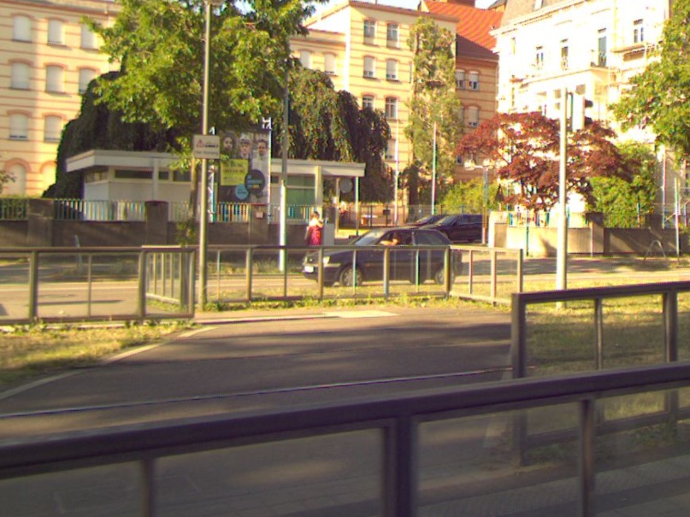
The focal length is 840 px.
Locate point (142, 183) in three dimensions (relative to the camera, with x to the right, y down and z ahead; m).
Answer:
(-7.06, -2.59, 30.60)

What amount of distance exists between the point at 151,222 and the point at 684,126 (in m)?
19.3

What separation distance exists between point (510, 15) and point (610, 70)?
37.6 ft

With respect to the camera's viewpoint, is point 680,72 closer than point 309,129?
Yes

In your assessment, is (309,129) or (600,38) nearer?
(309,129)

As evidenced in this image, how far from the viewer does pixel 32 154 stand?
7323 cm

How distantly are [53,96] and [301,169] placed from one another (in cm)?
4747

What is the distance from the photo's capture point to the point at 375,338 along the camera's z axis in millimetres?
9271

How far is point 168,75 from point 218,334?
12805 millimetres

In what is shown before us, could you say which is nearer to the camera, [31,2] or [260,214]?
[260,214]

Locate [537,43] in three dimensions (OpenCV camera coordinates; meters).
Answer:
(13.49, -14.49, 57.03)

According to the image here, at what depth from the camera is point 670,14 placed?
3080 cm

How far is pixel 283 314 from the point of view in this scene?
1119 centimetres

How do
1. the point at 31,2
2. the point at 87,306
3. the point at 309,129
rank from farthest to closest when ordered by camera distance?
the point at 31,2, the point at 309,129, the point at 87,306

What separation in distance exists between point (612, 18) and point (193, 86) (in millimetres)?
35276

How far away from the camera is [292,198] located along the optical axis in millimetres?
29129

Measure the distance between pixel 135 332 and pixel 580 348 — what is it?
15.6 ft

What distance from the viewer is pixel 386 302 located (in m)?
13.0

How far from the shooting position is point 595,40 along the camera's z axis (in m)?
51.9

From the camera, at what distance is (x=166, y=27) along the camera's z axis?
76.7 ft

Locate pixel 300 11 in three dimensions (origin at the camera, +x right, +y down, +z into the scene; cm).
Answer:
(-114, -614, 2168)

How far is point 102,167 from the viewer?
98.6 ft

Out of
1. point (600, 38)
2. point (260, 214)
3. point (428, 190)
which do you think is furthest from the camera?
point (428, 190)
